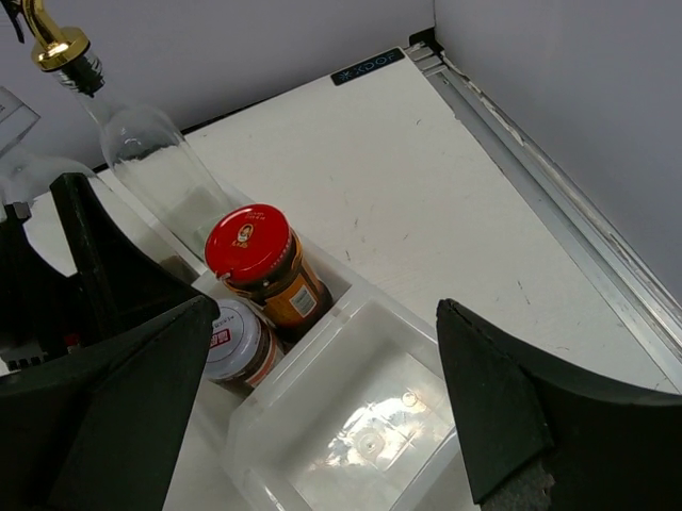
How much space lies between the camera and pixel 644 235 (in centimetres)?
38.0

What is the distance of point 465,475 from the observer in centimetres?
30.0

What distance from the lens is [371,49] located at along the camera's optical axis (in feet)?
2.08

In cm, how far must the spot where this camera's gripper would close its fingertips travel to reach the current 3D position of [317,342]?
16.1

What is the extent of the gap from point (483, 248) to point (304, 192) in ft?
0.72

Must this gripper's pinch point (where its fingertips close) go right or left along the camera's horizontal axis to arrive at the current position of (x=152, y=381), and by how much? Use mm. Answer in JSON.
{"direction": "left", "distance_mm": 41}

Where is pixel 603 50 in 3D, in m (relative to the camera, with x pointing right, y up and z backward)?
(0.217, 0.175, -0.341)

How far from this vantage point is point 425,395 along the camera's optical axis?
1.110ft

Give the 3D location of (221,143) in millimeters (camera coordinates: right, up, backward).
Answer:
(-174, 171, -600)

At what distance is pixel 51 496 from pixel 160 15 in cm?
61.5

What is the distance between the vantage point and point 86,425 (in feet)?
0.25

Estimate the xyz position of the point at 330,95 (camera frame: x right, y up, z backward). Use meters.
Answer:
(-0.015, 0.239, -0.596)

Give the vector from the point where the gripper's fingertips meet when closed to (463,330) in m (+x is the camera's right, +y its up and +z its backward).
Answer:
(0.041, -0.003, 0.030)

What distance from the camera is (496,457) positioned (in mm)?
94

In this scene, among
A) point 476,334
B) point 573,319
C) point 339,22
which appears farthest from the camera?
point 339,22

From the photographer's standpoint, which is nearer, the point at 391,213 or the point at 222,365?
the point at 222,365

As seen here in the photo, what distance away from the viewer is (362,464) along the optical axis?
323 millimetres

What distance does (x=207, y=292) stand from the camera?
0.36m

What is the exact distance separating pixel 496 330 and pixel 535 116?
0.45 meters

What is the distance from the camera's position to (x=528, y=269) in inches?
14.93

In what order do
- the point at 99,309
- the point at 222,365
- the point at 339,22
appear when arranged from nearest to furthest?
the point at 99,309, the point at 222,365, the point at 339,22

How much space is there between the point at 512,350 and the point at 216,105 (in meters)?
0.66

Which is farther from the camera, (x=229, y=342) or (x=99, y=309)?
(x=229, y=342)

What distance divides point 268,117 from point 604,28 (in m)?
0.42

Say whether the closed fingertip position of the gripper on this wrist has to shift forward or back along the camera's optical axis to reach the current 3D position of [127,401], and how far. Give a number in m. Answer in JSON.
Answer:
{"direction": "back", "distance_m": 0.058}

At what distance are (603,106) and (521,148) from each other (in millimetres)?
127

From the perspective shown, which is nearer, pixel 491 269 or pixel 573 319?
pixel 573 319
